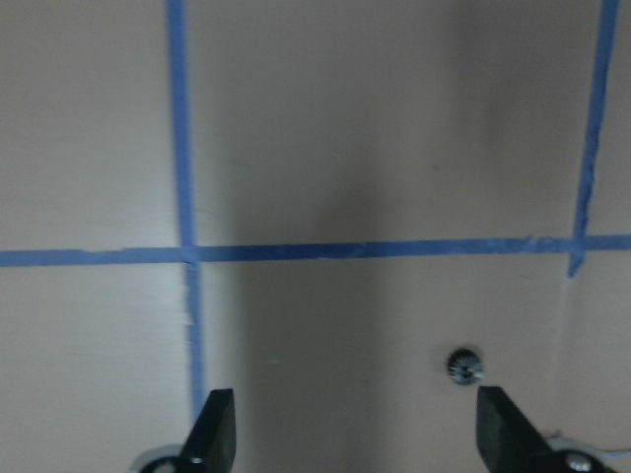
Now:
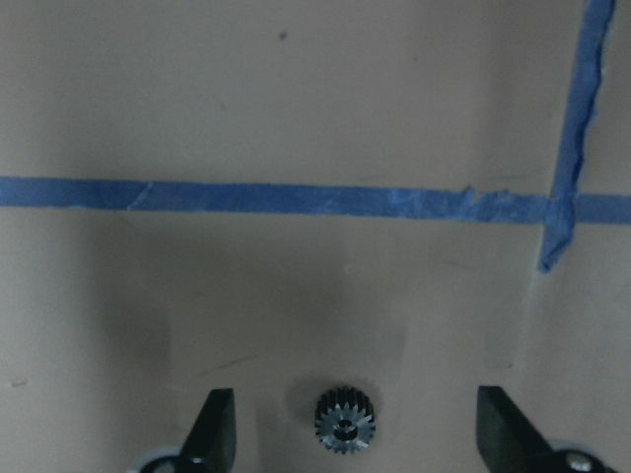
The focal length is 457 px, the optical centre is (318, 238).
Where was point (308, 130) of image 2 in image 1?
[446, 211]
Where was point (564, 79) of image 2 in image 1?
[575, 180]
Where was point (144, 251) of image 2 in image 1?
[356, 279]
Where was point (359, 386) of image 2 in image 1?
[470, 349]
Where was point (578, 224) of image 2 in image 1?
[586, 251]
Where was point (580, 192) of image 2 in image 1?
[587, 235]
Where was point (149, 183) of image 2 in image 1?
[362, 243]
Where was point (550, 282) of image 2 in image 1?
[574, 283]
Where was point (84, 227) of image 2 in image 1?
[325, 268]
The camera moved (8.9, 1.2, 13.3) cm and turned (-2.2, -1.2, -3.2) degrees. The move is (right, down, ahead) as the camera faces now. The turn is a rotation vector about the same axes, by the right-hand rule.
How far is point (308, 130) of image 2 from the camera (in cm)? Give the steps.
Same point in image 1: (446, 211)
Lens distortion: small
Corrected for the turn = (446, 211) rotated by (2.2, 1.2, 3.2) degrees = (459, 201)
Parallax in x = 459 - 308 = 151 px
Pixels from centre = 459 - 318 = 141 px
Depth = (focal length * move right - pixels from centre * move ahead) / parallax = (457 * 8.9 - 141 * 13.3) / 151 = (4067.3 - 1875.3) / 151 = 2192 / 151 = 14.5 cm
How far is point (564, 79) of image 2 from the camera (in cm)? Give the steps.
Same point in image 1: (575, 180)
Lens distortion: small
Corrected for the turn = (575, 180) rotated by (2.2, 1.2, 3.2) degrees = (592, 176)
Parallax in y = 176 - 79 = 97 px
Pixels from centre = 176 - 238 = -62 px
Depth = (focal length * move down - pixels from centre * move ahead) / parallax = (457 * 1.2 - (-62) * 13.3) / 97 = (548.4 - (-824.6)) / 97 = 1373 / 97 = 14.2 cm
